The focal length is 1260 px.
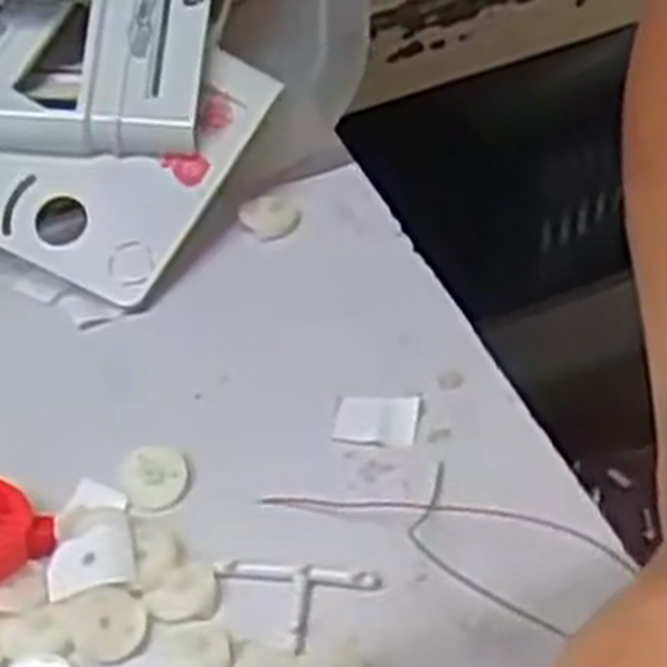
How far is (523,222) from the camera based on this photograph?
1108mm

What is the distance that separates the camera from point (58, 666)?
36.9 centimetres

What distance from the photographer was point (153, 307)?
481 millimetres

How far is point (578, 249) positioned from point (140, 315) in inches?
29.23

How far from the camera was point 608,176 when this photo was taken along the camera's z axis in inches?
42.85

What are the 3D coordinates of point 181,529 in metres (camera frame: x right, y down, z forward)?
(-0.050, 0.064, 0.408)

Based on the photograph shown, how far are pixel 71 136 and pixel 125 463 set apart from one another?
0.14 metres

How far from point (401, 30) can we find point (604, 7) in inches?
4.17

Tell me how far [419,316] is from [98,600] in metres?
0.17

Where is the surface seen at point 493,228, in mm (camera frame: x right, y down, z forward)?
(136, -90, 1101)

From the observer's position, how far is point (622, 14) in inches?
25.00

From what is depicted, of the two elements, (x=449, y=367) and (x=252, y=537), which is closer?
(x=252, y=537)

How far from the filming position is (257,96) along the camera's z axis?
49.5 centimetres

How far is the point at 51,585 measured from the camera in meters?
0.39

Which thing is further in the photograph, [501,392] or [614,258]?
[614,258]

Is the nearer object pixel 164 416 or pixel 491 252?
pixel 164 416

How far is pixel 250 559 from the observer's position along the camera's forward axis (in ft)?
1.31

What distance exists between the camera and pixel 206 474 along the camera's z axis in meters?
0.42

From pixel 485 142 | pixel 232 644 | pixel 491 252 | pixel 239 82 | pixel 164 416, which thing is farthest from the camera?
pixel 491 252

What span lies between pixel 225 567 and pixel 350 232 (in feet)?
0.55

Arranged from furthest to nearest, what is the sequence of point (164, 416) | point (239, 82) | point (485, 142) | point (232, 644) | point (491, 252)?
point (491, 252) → point (485, 142) → point (239, 82) → point (164, 416) → point (232, 644)

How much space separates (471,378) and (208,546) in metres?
0.12

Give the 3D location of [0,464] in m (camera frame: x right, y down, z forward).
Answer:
(-0.116, 0.046, 0.429)
